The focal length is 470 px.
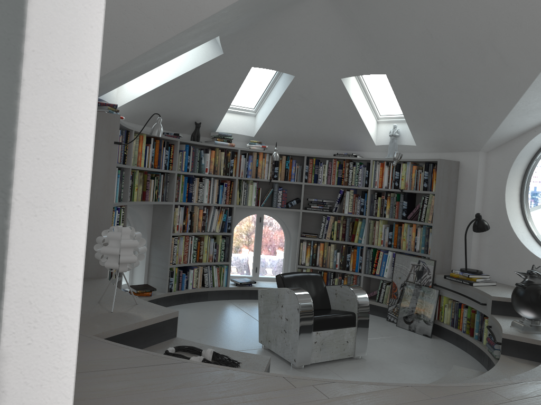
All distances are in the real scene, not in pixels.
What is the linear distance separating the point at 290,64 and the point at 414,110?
5.08 feet

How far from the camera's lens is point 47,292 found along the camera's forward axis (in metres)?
1.07

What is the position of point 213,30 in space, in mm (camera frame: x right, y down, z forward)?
(-462, -1273, 3776)

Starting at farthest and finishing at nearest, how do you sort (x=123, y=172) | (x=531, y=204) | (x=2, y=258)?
(x=531, y=204) → (x=123, y=172) → (x=2, y=258)

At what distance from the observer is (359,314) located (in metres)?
4.38

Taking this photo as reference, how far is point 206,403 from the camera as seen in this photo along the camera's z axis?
5.94 feet

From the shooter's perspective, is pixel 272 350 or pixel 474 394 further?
pixel 272 350

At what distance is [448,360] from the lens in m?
4.57

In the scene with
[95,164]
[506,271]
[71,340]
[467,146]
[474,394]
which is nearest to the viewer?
[71,340]

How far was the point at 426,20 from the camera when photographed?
13.8ft

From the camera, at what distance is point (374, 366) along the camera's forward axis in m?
4.27

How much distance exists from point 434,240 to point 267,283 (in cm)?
243

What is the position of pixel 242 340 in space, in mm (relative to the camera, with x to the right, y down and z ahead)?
(-278, 1525, 4692)

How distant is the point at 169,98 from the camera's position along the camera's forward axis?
5.28 metres

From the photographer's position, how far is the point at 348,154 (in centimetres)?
638

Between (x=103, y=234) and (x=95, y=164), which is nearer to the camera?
(x=103, y=234)

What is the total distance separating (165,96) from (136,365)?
11.9ft

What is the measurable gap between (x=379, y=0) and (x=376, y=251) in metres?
3.17

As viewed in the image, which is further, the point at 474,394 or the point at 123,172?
the point at 123,172

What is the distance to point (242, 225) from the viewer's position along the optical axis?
32.8 meters

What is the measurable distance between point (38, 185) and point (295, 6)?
4.14m

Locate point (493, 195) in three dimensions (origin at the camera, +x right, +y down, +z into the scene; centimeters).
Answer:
(256, 8, 539)

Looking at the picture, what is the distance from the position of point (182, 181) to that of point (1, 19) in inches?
192
